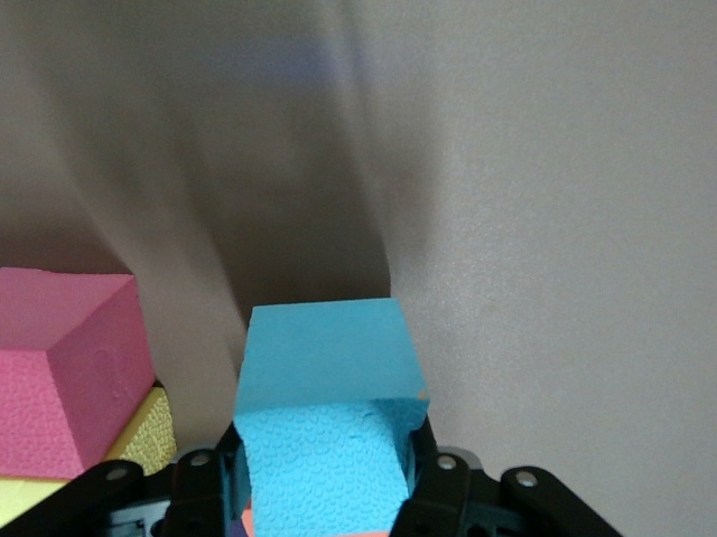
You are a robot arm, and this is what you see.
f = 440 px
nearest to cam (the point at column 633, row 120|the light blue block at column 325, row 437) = The light blue block at column 325, row 437
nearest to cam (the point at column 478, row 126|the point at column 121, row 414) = The point at column 478, row 126
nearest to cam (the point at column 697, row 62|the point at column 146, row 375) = The point at column 697, row 62
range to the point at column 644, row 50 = 15 centimetres
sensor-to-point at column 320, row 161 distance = 17 centimetres
